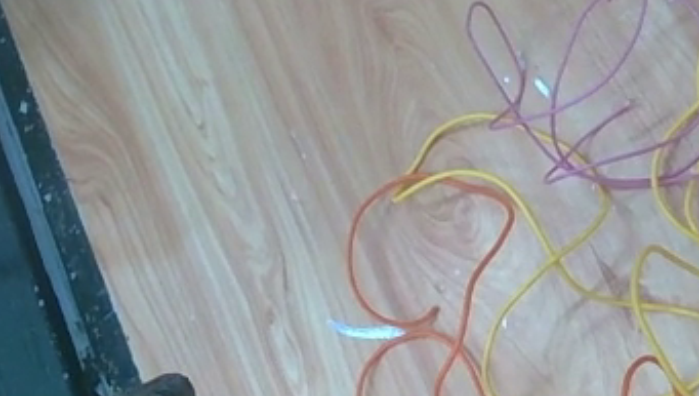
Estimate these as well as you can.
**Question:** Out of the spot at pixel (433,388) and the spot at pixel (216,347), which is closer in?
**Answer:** the spot at pixel (433,388)

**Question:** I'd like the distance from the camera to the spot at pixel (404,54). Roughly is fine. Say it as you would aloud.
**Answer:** three hundred twenty-seven millimetres

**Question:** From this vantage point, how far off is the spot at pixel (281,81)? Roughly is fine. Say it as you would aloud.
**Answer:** three hundred sixty millimetres

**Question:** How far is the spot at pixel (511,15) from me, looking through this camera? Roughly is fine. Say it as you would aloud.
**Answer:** three hundred three millimetres

